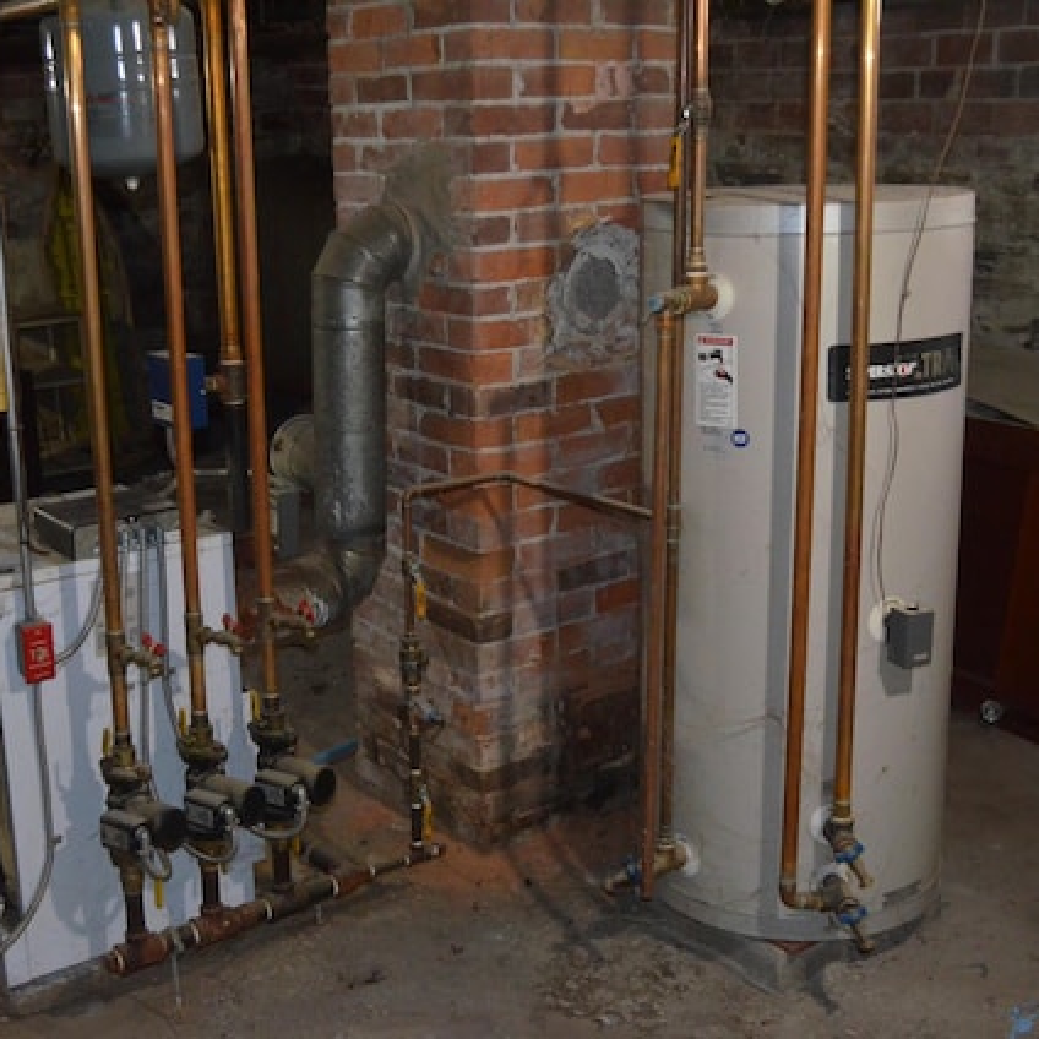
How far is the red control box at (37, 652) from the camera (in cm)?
222.1
